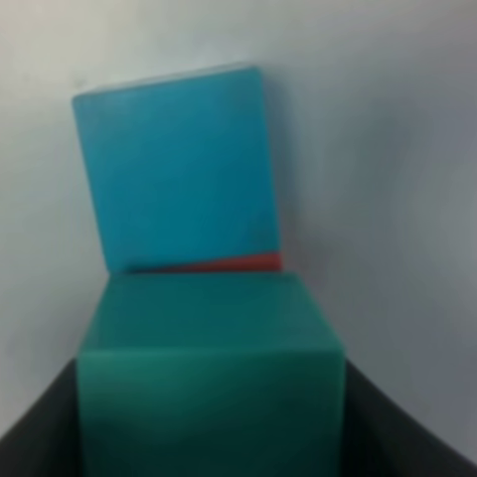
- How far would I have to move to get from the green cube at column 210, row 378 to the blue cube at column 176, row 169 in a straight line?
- about 5.2 cm
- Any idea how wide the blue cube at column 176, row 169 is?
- about 4.3 cm
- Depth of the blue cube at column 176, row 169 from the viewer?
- about 14.4 cm
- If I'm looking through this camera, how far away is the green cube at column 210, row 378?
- about 11.4 cm
